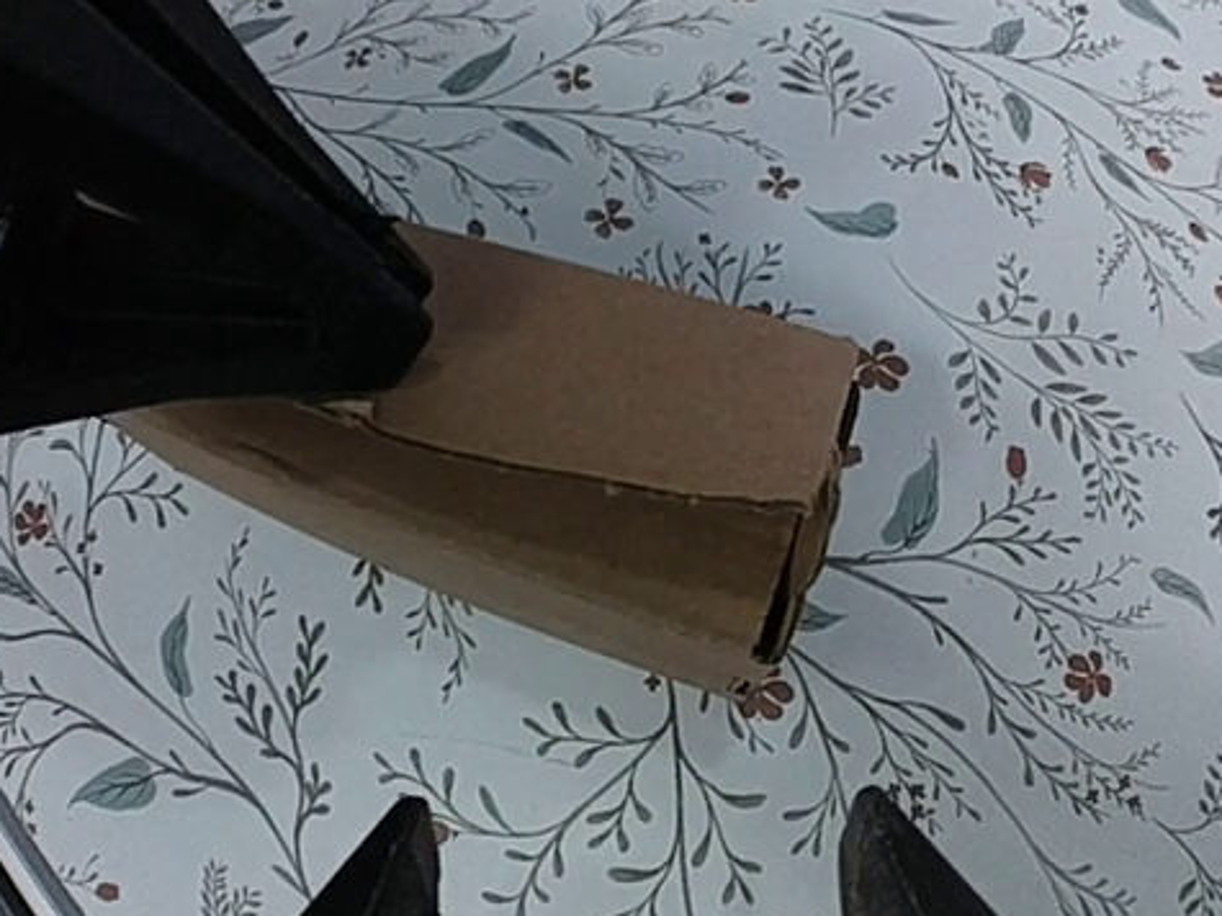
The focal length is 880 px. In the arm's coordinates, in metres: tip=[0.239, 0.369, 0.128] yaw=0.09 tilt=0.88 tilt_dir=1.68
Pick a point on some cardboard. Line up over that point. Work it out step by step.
Cardboard: pixel (603, 459)
Where the gripper would land: (652, 803)
Offset right in the picture: about -0.003 m
Offset up in the picture: about 0.049 m
Picture right, in the arm's axes = (cos(yaw), sin(yaw)) = (cos(0.09), sin(0.09)) = (0.996, 0.090)
Picture up, in the arm's axes = (-sin(yaw), cos(yaw)) = (-0.090, 0.996)
Move = offset right * picture right + offset up * picture up = -0.003 * (0.996, 0.090) + 0.049 * (-0.090, 0.996) = (-0.007, 0.049) m
New position = tip + move = (0.239, 0.369) + (-0.007, 0.049) = (0.232, 0.418) m
Distance to move = sqrt((-0.007)^2 + 0.049^2) = 0.049 m
Lined up to begin with (within 0.02 m)? 0.049 >= 0.02, so no
